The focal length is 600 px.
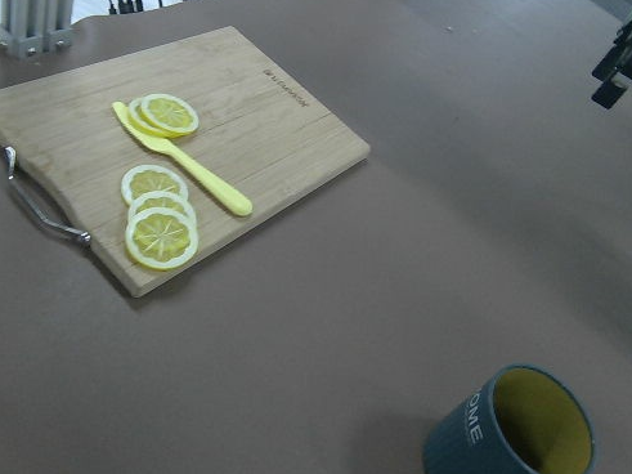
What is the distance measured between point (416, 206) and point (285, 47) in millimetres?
286

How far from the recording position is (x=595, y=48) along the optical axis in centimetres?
118.9

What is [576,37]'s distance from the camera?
118.9 centimetres

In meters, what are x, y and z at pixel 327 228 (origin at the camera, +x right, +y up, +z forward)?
(0.011, 0.008, 0.589)

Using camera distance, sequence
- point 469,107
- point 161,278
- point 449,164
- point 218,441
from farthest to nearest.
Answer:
point 469,107 > point 449,164 > point 161,278 > point 218,441

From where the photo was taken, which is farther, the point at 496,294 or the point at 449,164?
the point at 449,164

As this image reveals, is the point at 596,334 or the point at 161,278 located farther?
the point at 596,334

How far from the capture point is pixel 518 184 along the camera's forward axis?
0.767m

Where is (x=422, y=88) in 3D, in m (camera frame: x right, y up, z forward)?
(0.149, 0.208, 0.838)

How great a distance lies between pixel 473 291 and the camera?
610mm

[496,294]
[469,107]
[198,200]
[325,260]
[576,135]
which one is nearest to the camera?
[198,200]

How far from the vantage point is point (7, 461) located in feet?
1.173

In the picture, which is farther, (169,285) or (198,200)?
(198,200)

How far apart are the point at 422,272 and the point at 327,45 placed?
0.379 metres

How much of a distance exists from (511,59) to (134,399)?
2.805 feet

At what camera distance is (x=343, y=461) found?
44.1 cm

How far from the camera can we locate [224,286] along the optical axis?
0.499 m

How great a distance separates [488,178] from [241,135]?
1.068ft

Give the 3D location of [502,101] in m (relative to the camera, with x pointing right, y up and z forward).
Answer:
(0.278, 0.203, 0.901)

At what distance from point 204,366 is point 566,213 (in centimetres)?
52.5

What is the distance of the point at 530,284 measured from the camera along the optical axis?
2.135ft

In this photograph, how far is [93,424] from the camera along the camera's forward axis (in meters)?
0.391

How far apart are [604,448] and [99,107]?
0.550 m
